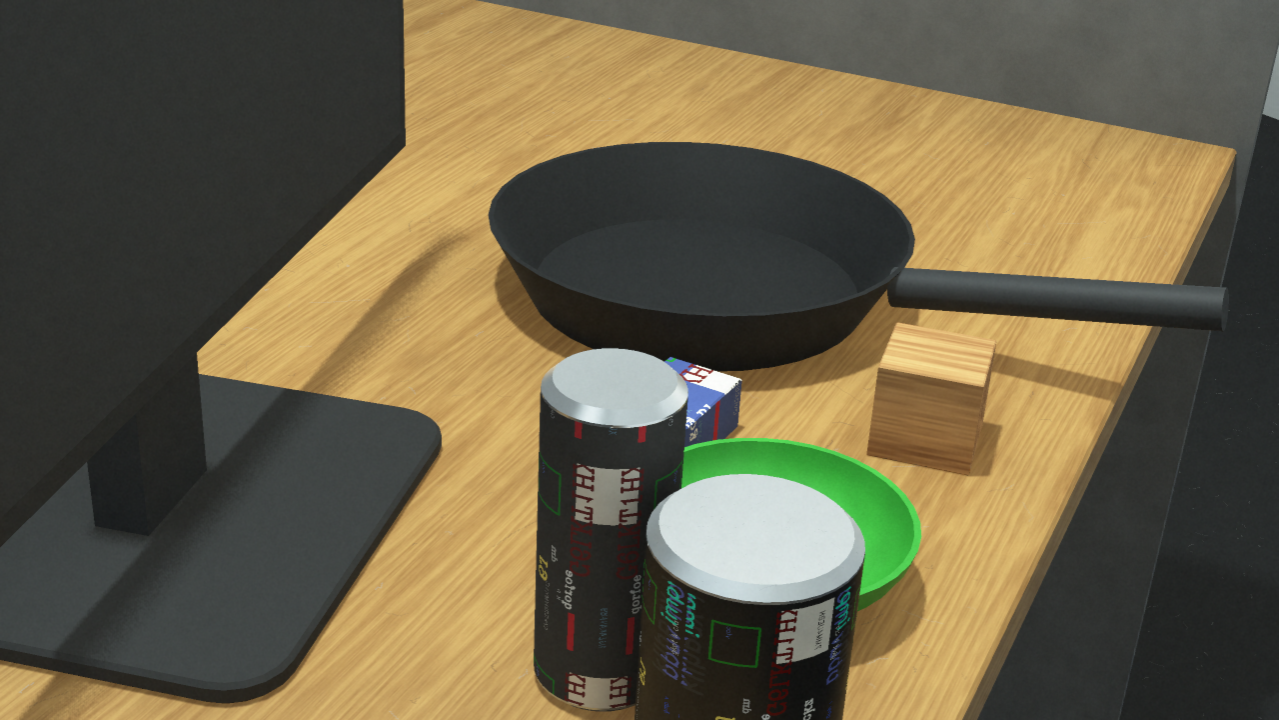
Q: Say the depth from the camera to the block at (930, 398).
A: Looks like 80.4 cm.
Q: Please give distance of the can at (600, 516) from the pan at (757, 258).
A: Close to 43.4 cm.
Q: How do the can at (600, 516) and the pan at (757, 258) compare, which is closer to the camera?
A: Should be the can.
